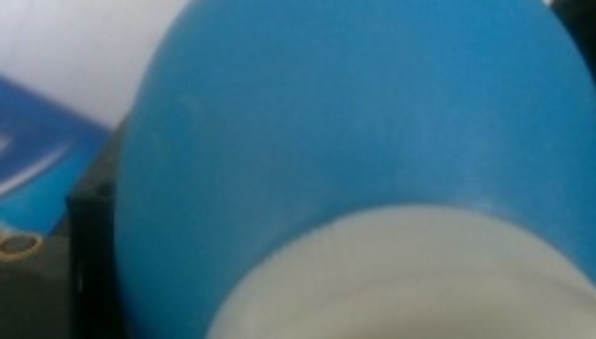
Question: Tell me the distance between the camera and pixel column 247, row 239. Use centimetres. Just the number.
Answer: 7.6

Question: How much more remote from the camera is pixel column 125, row 94 than pixel column 430, row 139, in centimetres? Just the number.
Answer: 29.3

Question: Is pixel column 35, row 268 more remote from the camera than pixel column 586, row 9? Answer yes or no.
Answer: no

Question: please estimate depth for pixel column 430, row 144
Use centimetres. Just the number.
Answer: 7.5

